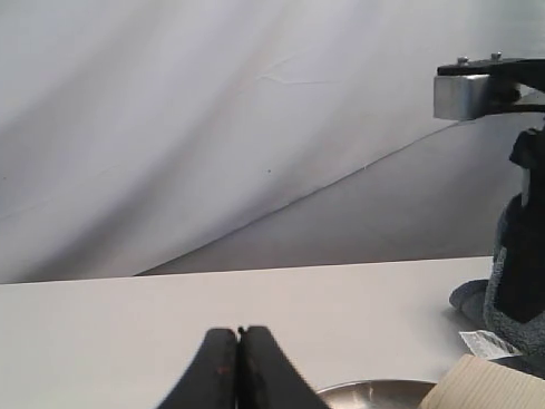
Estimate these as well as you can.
1. Are the gripper fingertips closer than 500 millimeters to the shiny plate near 377,407?
yes
